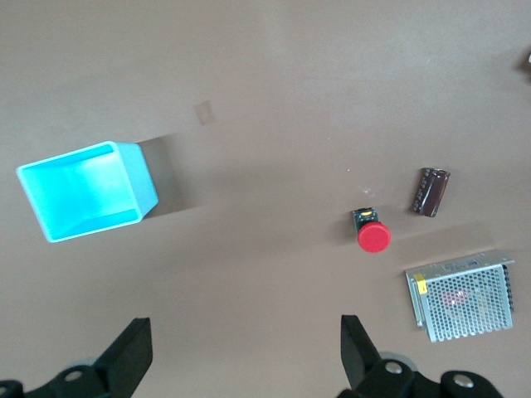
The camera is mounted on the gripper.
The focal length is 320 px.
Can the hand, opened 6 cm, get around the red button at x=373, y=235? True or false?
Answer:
true
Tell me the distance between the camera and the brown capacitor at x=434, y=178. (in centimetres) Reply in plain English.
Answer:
The camera depth at the brown capacitor at x=434, y=178 is 40.8 cm.
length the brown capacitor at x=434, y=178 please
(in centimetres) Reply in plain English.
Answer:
A ruler laid along the brown capacitor at x=434, y=178 would read about 6.1 cm.
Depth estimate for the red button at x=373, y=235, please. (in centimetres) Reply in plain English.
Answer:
The depth of the red button at x=373, y=235 is 38.3 cm.
